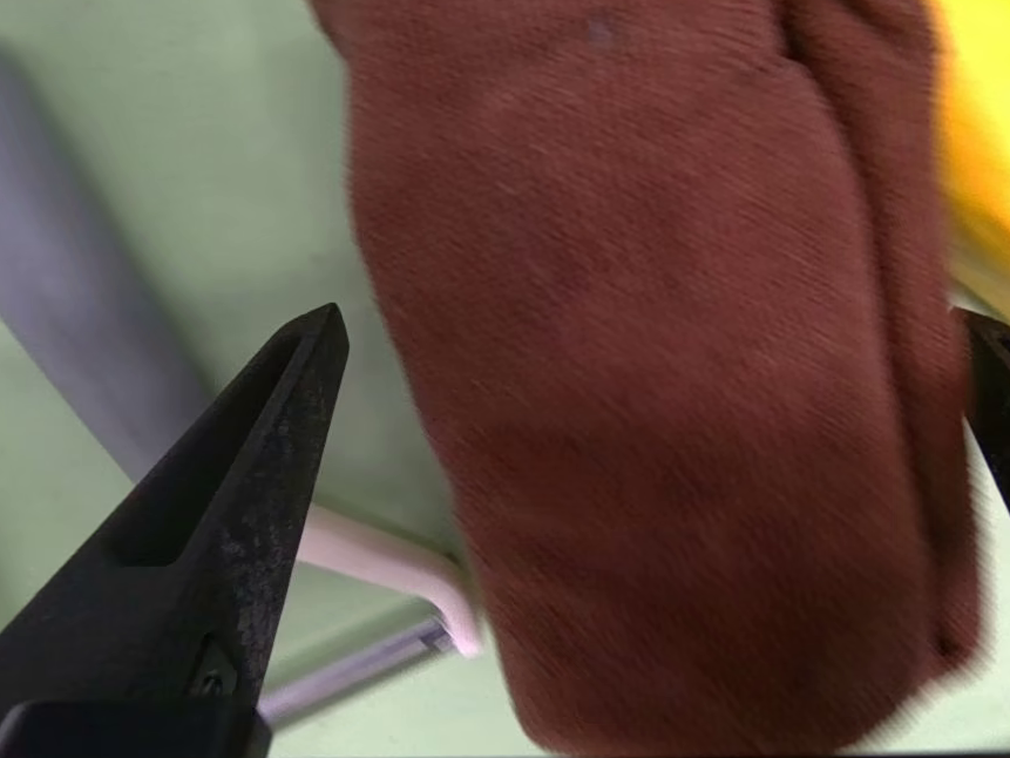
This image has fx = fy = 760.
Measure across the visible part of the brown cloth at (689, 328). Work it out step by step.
True span: about 7.5 cm
Edge pixels: (402, 358), (946, 303)
Span in pixels = sqrt((946 - 402)^2 + (358 - 303)^2) = 547 px
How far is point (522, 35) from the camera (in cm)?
8.6
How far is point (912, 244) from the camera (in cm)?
10.1
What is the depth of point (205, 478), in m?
0.08
